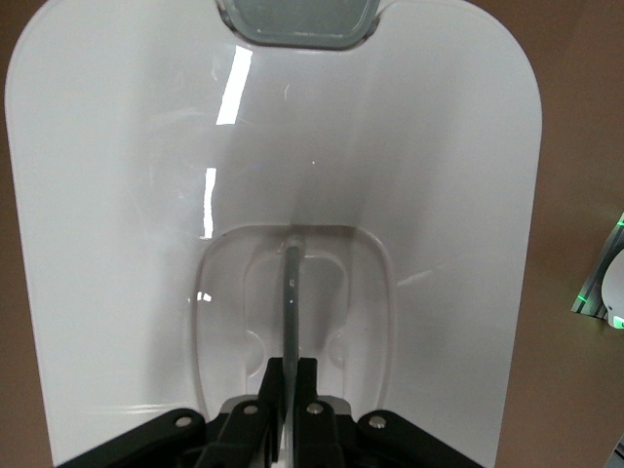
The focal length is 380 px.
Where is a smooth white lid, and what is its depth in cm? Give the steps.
Location: (127, 195)
Edge pixels: (20, 234), (528, 234)
Apparent size = 528 - 20 = 508 px
Actual size ≈ 25.3 cm
Depth = focal length · actual size / apparent size = 380 · 25.3 / 508 = 18.9 cm
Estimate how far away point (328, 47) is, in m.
0.173
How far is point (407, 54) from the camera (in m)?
0.176
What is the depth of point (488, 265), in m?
0.210
